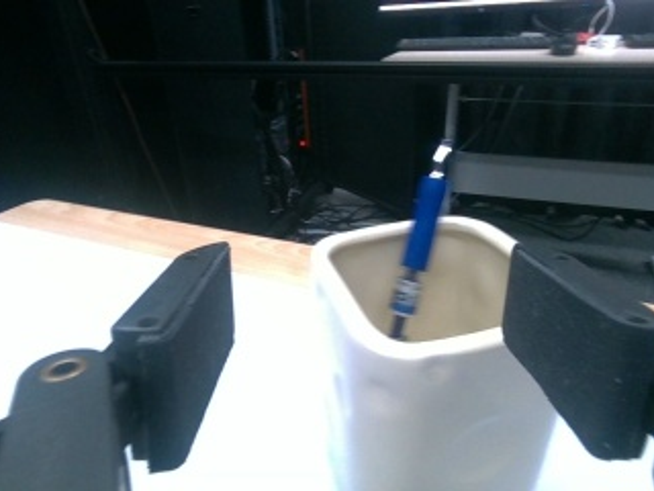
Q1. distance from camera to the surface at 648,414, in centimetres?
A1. 6.8

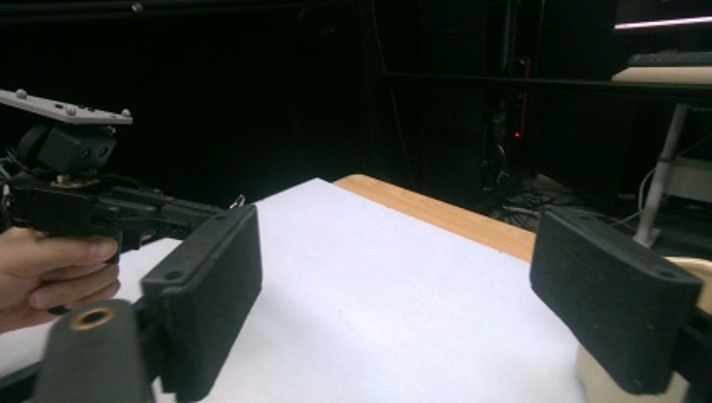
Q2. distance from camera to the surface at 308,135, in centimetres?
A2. 136.9

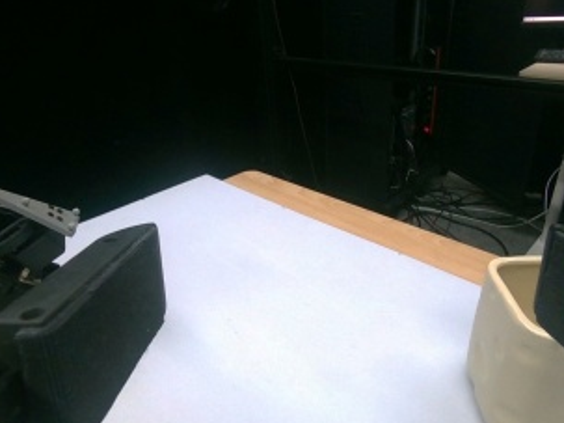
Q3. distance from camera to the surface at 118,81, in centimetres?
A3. 114.5

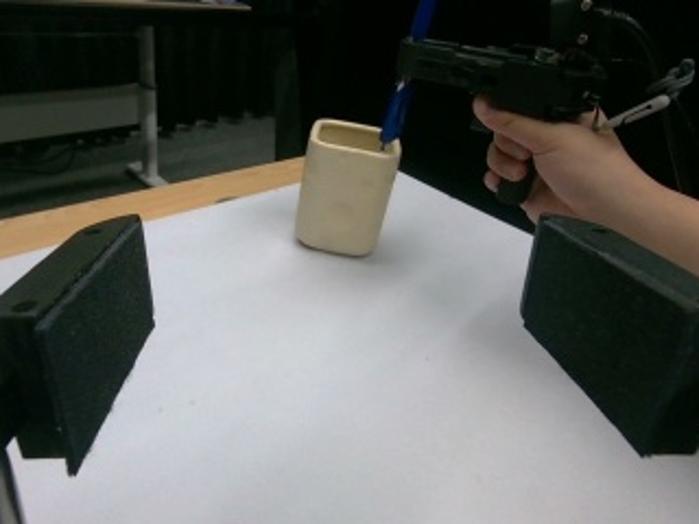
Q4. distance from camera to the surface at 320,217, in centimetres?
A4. 43.6

